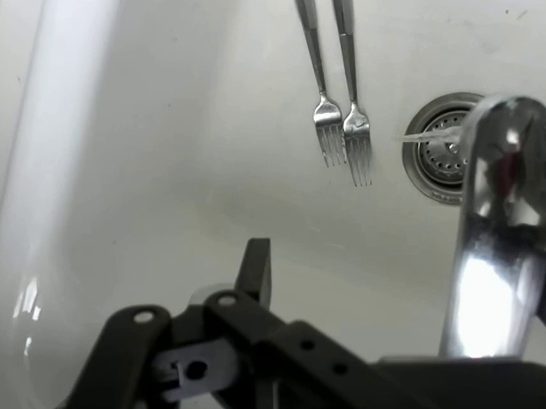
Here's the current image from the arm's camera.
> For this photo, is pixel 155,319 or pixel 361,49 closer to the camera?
pixel 155,319
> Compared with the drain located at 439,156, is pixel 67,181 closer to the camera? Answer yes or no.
Yes
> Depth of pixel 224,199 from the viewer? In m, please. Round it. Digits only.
0.50
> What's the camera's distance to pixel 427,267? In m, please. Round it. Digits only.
0.48
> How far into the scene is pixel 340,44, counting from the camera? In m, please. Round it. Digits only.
0.46
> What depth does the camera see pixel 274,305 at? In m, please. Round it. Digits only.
0.50
